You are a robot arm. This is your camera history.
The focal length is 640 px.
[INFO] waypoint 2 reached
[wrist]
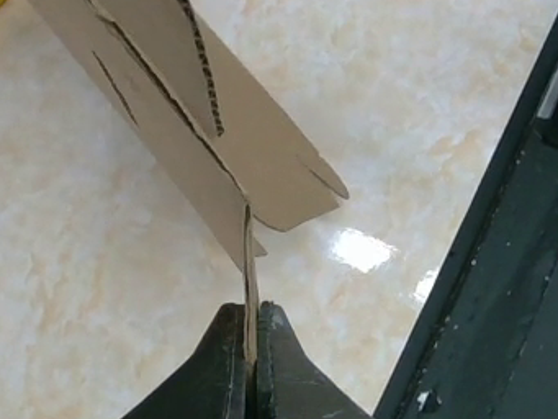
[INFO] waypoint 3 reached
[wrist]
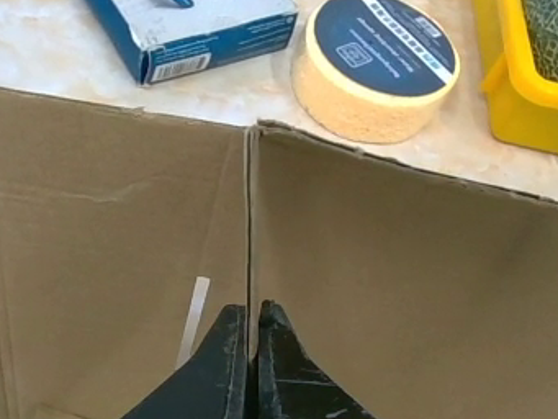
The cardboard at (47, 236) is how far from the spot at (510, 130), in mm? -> 336
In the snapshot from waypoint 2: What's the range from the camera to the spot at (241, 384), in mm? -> 96
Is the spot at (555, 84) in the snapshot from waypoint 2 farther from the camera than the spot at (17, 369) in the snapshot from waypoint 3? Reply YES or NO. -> YES
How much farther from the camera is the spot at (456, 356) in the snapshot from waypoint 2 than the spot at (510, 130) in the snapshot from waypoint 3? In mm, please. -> 68
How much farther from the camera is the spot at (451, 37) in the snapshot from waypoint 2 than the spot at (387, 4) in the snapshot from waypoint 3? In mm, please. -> 174
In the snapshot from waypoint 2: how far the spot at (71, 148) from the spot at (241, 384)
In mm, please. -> 521
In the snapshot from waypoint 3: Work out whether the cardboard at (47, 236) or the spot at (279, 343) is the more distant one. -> cardboard at (47, 236)
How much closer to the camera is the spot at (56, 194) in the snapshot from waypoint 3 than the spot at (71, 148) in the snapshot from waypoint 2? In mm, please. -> 391
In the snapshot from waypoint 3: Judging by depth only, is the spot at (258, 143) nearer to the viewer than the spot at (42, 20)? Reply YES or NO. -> YES
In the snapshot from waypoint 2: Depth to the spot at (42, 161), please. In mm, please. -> 572
